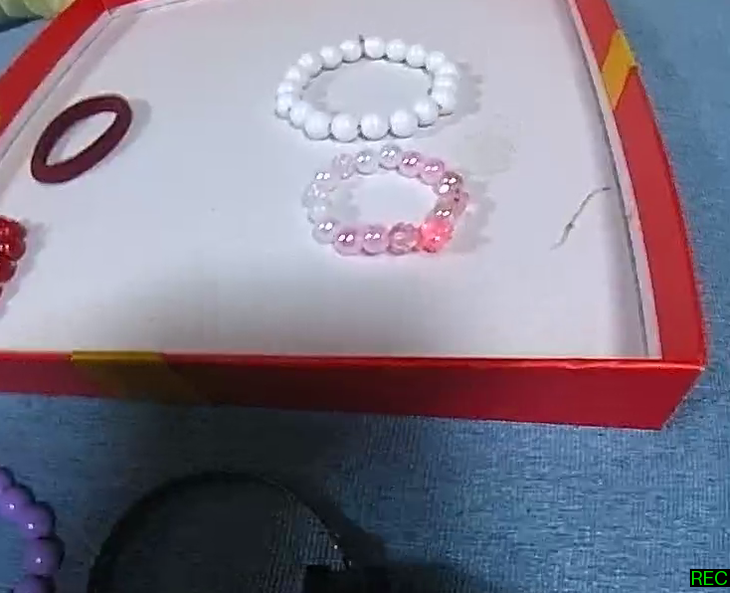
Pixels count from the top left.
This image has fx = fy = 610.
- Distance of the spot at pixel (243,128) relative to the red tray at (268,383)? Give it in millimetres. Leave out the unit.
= 118
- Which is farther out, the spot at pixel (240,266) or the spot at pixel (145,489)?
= spot at pixel (240,266)
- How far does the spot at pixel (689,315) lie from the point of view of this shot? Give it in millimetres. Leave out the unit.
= 120
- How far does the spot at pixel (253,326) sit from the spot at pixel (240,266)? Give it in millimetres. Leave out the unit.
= 23
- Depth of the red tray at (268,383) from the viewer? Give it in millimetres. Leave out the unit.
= 135
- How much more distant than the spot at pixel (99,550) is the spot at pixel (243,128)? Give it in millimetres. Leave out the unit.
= 88
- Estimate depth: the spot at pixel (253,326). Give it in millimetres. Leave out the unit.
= 161
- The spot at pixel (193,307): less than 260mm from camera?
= Yep
